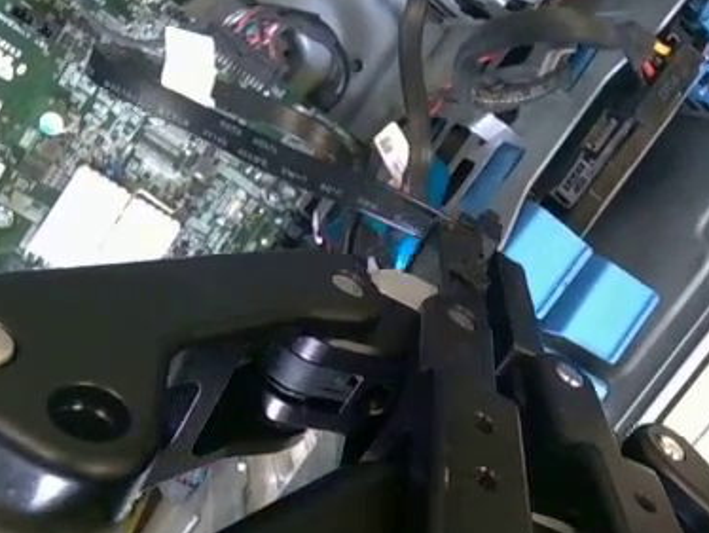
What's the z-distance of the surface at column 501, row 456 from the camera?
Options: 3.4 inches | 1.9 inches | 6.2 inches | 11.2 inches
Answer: 3.4 inches
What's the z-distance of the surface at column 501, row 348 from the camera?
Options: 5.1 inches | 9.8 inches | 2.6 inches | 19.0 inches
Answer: 5.1 inches
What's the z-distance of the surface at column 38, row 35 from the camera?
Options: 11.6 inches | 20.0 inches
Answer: 11.6 inches
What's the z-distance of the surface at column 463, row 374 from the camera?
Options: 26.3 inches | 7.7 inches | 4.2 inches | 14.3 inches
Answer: 4.2 inches
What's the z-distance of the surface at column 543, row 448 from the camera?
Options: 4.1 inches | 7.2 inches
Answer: 4.1 inches
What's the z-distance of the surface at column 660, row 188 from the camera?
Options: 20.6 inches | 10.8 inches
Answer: 10.8 inches
